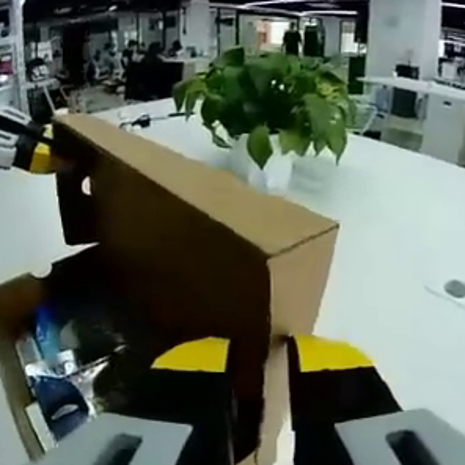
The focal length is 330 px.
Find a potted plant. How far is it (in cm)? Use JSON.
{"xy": [270, 109], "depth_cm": 59.7}
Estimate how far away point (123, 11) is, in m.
5.530
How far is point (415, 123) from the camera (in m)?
4.487
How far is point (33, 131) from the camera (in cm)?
28.3
